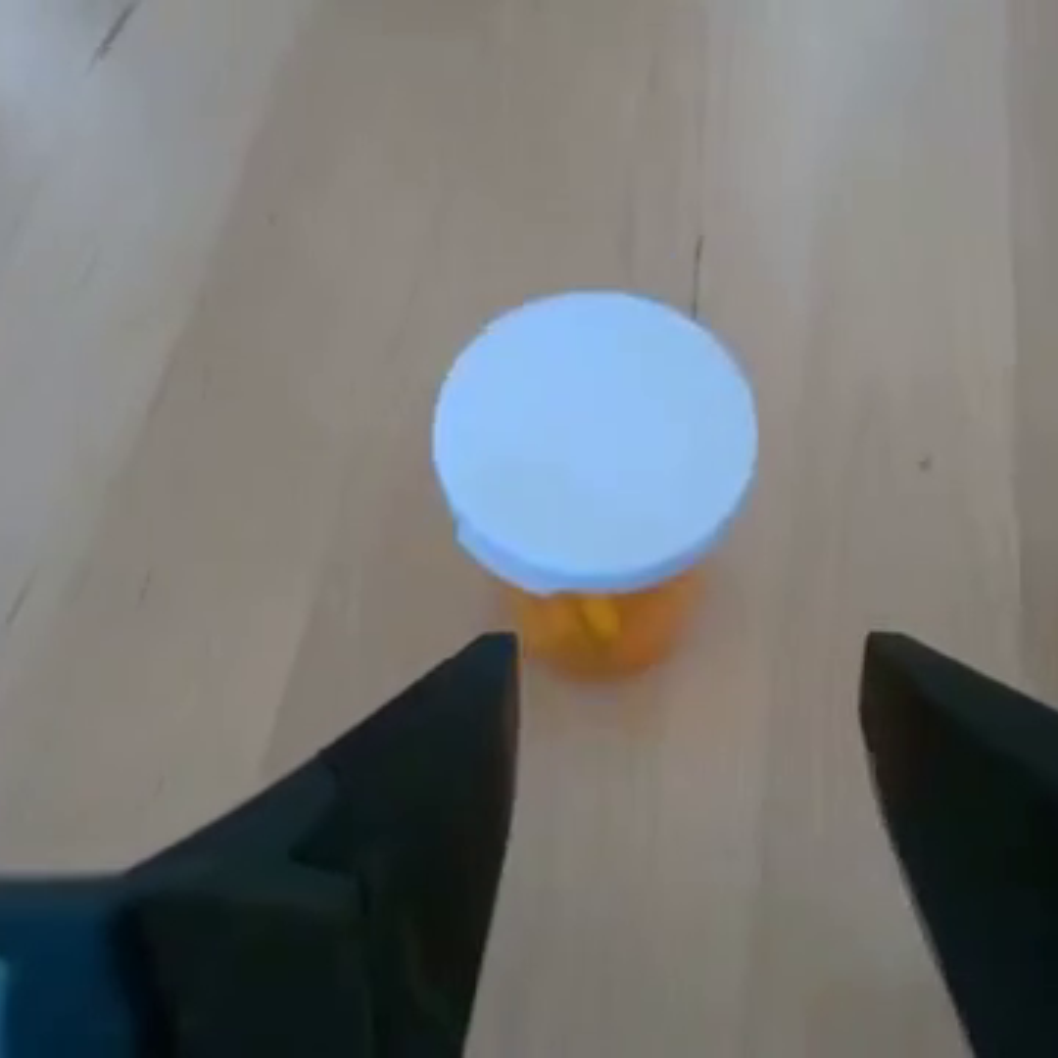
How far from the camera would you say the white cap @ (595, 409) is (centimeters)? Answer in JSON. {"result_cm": 13.5}
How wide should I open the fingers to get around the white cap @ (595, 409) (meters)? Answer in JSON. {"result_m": 0.045}
